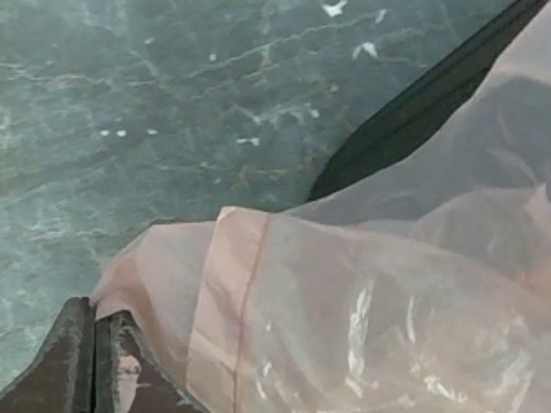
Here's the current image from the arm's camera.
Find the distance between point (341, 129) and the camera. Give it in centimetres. 37.5
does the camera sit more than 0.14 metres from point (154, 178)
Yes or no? yes
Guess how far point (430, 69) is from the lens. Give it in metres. 0.374
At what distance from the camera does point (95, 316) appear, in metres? 0.134
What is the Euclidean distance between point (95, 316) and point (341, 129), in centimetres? 25.4
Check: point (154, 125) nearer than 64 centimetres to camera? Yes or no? yes
